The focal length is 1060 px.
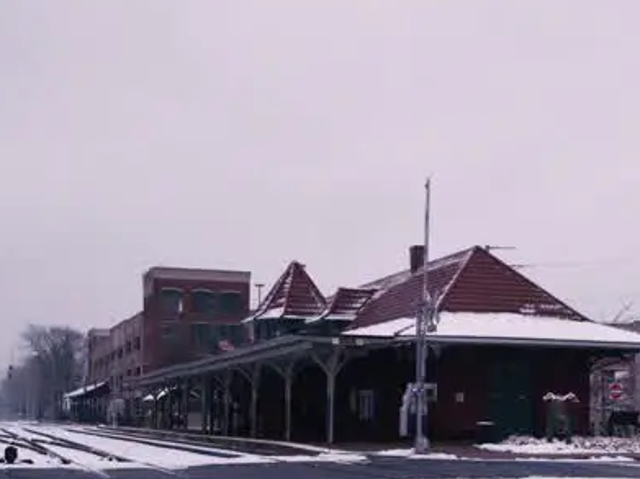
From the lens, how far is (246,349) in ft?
140

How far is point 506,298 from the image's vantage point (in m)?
42.7

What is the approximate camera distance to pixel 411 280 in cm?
4563

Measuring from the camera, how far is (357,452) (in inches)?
1261

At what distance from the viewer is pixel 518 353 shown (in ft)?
130

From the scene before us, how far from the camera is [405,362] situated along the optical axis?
40.4 m

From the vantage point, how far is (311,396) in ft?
146

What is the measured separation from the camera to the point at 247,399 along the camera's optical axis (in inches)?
2098

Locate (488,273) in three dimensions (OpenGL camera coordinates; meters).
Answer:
(7.07, -1.47, -43.51)

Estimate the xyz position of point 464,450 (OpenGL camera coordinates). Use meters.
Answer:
(4.69, -6.86, -33.48)

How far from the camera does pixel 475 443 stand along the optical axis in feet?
124
